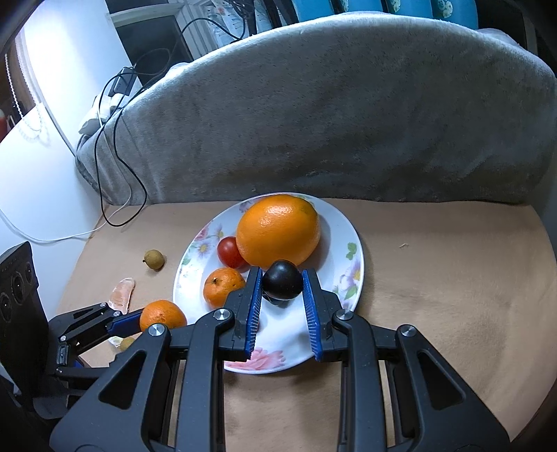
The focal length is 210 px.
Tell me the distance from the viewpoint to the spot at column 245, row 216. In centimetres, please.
18.0
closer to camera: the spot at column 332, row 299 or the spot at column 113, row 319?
spot at column 332, row 299
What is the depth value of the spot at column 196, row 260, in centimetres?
21.6
